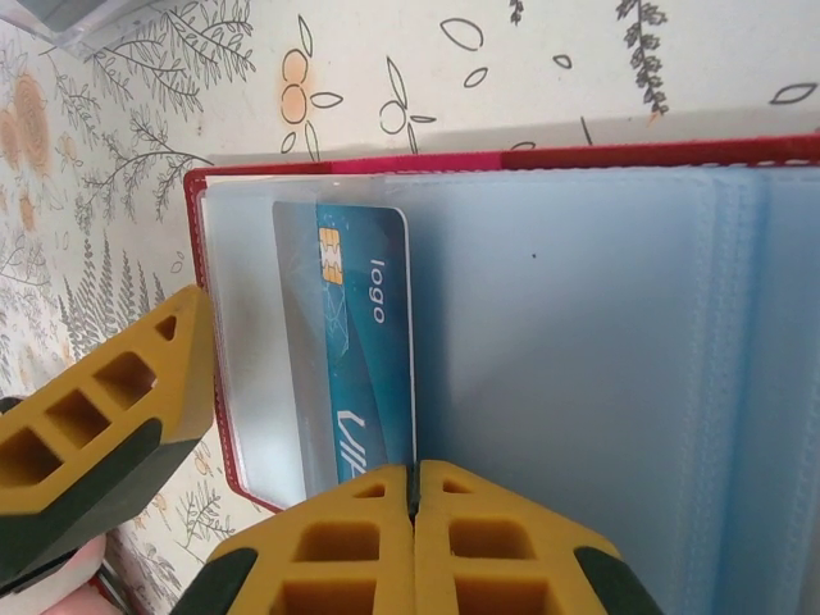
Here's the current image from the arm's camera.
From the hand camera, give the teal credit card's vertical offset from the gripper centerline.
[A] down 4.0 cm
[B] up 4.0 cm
[B]
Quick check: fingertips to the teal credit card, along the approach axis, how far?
2.4 cm.
